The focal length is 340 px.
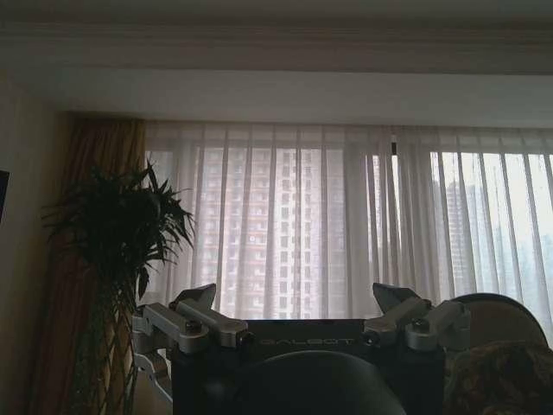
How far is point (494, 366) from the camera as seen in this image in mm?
1548

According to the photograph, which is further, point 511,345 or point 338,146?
point 338,146

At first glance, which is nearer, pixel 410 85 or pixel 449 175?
pixel 410 85

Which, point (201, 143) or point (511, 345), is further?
point (201, 143)

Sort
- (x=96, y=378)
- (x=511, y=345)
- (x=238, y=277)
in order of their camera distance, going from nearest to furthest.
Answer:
(x=511, y=345) < (x=96, y=378) < (x=238, y=277)

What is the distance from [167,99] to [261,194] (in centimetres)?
92.7

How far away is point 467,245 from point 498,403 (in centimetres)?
132.3

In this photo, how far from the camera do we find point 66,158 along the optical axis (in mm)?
2473

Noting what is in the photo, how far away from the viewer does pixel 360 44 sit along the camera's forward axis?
185.1 cm

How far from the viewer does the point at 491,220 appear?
8.511ft

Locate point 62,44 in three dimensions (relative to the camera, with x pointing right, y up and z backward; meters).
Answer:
(-1.182, 0.914, -1.852)

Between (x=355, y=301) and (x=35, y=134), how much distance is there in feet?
7.916

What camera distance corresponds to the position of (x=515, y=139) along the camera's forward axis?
273.1 centimetres

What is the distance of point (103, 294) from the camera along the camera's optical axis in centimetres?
173.3

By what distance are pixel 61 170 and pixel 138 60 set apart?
1118 mm

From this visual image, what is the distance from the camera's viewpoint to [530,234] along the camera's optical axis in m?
2.563

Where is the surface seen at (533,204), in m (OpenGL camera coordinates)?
(1.969, 0.054, -2.615)

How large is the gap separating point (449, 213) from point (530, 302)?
83.0 centimetres

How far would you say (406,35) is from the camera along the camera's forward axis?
184.0 centimetres

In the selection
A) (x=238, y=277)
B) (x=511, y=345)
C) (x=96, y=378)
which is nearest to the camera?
(x=511, y=345)

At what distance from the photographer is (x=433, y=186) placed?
2656 millimetres

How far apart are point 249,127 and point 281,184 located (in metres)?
0.535

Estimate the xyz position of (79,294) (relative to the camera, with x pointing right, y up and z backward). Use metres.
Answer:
(-1.328, -0.554, -2.262)
